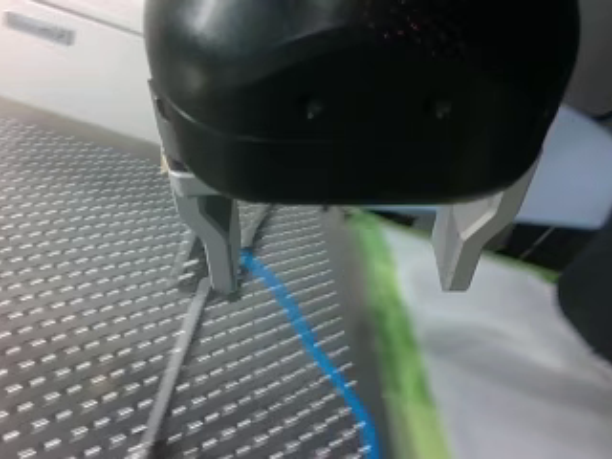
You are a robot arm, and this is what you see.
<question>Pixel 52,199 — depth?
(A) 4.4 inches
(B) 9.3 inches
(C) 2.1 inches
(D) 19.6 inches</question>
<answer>D</answer>
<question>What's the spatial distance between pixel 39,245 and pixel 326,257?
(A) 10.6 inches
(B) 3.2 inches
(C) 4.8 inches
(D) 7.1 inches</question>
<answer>A</answer>
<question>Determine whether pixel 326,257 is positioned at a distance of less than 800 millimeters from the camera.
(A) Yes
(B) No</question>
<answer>A</answer>
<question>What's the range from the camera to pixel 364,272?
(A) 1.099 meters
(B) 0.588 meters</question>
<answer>B</answer>
